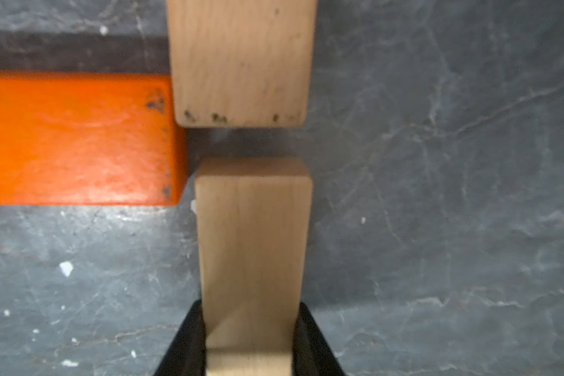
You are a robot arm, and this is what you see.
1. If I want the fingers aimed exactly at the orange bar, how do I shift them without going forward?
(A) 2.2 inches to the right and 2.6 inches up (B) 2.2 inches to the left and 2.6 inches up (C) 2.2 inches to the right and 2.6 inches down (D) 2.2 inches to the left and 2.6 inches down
B
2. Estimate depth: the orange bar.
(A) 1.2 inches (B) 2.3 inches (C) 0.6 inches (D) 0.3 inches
B
